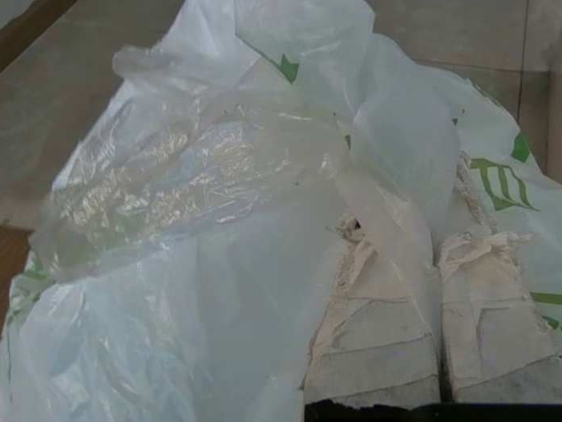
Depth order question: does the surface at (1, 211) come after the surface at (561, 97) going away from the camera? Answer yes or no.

Yes.

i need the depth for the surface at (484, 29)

118.0 centimeters.

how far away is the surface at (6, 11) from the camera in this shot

133.7 centimeters.

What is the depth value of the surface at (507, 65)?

108.5 centimeters.

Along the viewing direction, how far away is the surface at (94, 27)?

142.1 centimeters.

